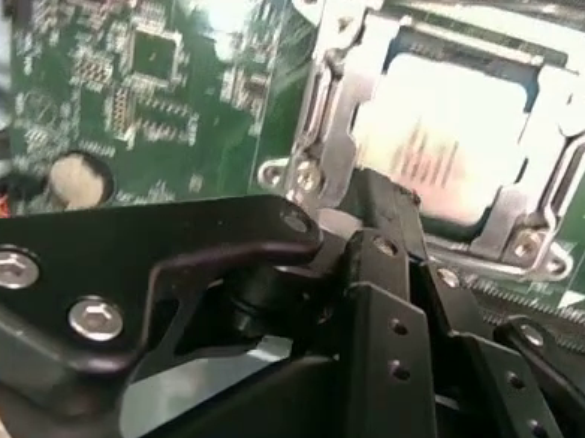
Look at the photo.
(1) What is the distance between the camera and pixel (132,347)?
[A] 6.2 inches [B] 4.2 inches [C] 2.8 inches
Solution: C
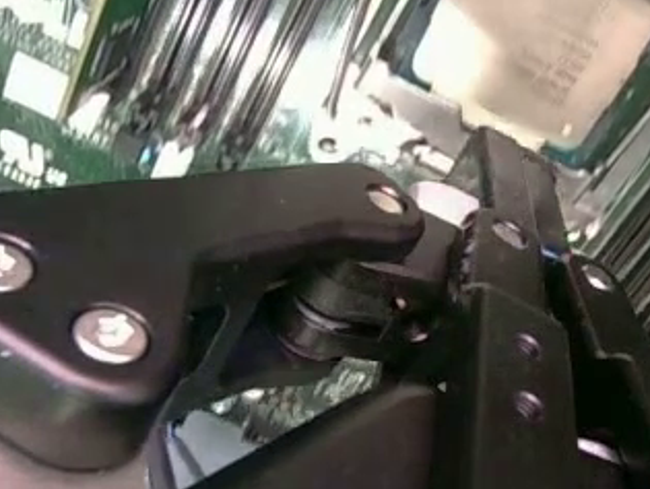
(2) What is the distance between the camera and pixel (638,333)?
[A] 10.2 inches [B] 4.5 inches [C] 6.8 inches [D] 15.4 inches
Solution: B
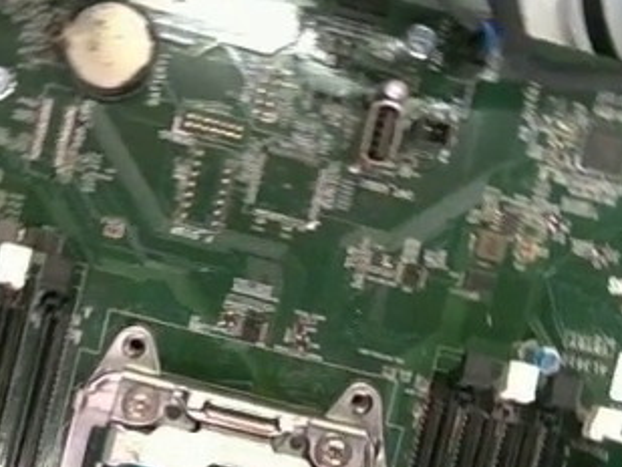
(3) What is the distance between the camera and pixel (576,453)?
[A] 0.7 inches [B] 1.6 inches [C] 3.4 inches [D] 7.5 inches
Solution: D
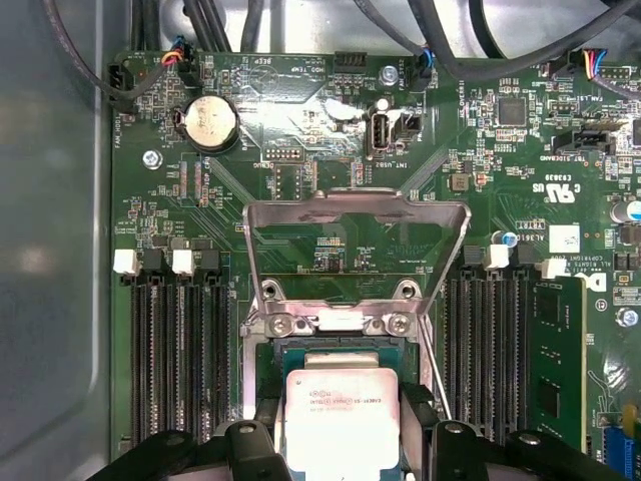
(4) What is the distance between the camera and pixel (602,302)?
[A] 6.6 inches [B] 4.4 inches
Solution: A
